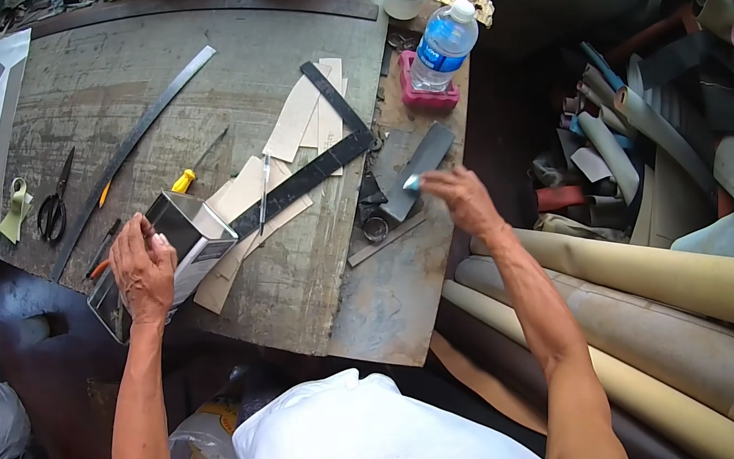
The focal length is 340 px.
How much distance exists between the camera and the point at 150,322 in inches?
13.60

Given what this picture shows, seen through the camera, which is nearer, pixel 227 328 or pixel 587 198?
pixel 227 328

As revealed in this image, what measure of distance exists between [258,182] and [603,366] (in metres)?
0.769

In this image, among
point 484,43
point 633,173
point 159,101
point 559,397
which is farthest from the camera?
point 484,43

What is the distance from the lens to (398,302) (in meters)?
0.604

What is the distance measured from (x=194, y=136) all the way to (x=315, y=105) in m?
0.234

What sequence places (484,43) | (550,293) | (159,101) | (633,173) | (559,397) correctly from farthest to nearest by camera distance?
(484,43) > (633,173) > (159,101) > (550,293) > (559,397)

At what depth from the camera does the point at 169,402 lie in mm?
1272

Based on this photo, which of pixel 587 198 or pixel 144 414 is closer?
pixel 144 414

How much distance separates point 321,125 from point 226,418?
84.6 cm

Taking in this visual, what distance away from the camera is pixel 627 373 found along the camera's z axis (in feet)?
1.551

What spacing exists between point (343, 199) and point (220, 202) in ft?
0.713

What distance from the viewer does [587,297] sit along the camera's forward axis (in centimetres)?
67.4

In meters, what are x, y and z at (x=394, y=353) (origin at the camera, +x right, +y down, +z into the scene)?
(0.055, 0.232, 0.597)

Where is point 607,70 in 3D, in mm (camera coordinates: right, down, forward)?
(858, -562, 848)

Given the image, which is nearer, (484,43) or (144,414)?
(144,414)

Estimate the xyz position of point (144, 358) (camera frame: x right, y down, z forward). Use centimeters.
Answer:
(-26.8, 15.5, 31.8)

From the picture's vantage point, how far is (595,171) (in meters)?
0.888

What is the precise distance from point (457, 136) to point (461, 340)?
0.760 m

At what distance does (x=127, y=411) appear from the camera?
0.268m

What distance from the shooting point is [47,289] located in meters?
1.130

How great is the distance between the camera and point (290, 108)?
22.42 inches

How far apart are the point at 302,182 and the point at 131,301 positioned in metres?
0.339
